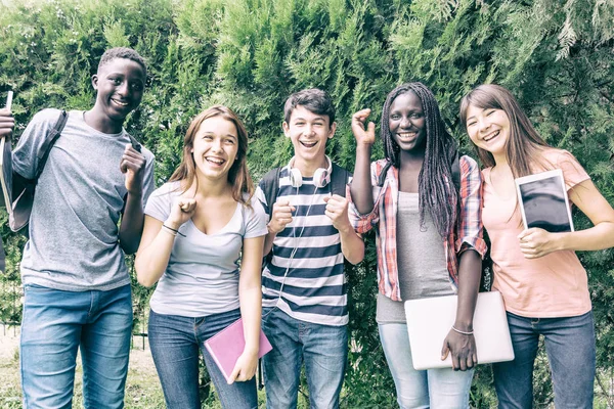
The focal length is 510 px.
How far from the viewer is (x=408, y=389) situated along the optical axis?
295 centimetres

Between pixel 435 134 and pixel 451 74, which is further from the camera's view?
pixel 451 74

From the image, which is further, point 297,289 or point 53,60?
point 53,60

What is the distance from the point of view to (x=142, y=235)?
2936mm

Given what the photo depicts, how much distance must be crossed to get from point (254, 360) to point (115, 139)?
159 centimetres

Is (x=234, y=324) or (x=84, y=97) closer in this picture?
(x=234, y=324)

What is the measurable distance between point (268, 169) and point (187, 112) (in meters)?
0.90

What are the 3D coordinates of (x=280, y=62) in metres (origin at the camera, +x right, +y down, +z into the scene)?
(-0.19, -1.06, 3.79)

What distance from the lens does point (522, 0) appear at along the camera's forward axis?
11.3 ft

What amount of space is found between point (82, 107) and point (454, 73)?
3075mm

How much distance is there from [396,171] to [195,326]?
1.48m

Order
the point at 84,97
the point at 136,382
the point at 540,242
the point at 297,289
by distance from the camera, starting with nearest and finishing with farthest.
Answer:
the point at 540,242 → the point at 297,289 → the point at 84,97 → the point at 136,382

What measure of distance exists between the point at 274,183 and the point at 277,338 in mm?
990

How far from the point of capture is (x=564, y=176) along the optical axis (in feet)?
9.12

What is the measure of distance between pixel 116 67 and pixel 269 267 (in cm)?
158

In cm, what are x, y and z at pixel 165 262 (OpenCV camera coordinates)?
(-78, 32, 279)

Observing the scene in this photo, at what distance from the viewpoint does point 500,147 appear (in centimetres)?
293

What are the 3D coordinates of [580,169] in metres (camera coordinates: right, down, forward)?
(1.51, -0.19, 2.80)

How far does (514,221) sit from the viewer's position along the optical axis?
2.81 m

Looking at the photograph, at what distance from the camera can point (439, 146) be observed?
9.75 ft

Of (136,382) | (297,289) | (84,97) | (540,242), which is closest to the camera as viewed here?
(540,242)

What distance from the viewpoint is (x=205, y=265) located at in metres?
2.94

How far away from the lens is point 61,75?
4.50 metres
